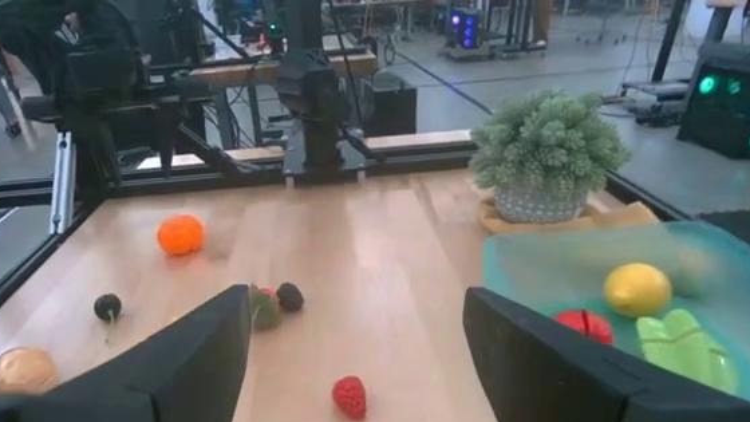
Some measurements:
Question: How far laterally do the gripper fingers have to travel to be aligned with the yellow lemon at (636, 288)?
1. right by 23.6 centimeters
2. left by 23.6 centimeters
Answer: 1

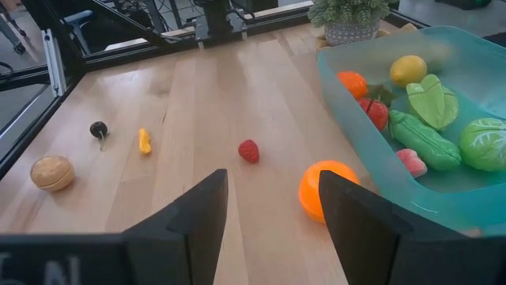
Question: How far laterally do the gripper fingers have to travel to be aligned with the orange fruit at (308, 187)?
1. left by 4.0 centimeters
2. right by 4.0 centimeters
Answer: 2

